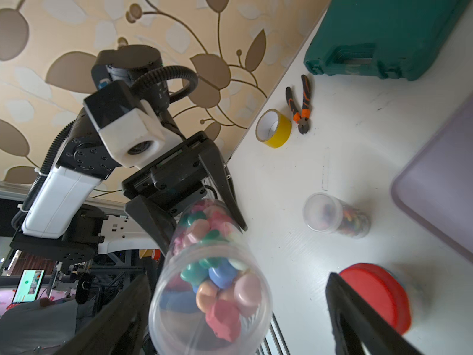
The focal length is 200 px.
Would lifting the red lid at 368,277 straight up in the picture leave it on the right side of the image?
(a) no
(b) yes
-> b
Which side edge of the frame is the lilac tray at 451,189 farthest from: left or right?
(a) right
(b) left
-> b
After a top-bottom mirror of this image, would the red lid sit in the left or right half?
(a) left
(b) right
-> b
